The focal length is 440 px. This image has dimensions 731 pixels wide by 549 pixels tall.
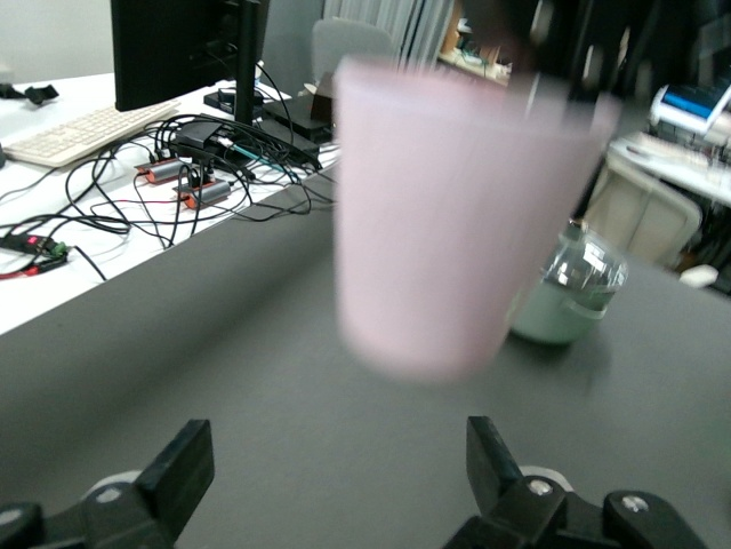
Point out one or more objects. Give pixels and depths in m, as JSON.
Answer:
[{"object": "cup", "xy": [446, 219], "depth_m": 0.163}]

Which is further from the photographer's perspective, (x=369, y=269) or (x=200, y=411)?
(x=200, y=411)

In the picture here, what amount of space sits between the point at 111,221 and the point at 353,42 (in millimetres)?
1750

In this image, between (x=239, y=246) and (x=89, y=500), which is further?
(x=239, y=246)

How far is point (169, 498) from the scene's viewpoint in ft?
0.39

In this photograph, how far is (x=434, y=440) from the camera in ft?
1.92

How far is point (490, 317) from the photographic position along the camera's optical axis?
0.620ft

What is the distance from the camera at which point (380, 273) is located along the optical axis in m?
0.19

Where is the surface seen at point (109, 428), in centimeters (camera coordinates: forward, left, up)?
(49.3, 29.2, -16.7)

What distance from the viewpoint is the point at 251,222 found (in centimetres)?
85.3

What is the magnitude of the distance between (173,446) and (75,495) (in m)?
0.42

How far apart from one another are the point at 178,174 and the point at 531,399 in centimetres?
78.0

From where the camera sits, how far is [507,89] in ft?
0.74

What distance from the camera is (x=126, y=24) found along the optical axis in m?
0.69

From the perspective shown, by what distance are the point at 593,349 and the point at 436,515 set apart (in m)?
0.48

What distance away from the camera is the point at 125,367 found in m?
0.56

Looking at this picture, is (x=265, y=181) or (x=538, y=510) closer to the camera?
(x=538, y=510)

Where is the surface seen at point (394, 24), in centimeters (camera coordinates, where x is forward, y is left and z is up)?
(219.6, -12.8, 127.1)
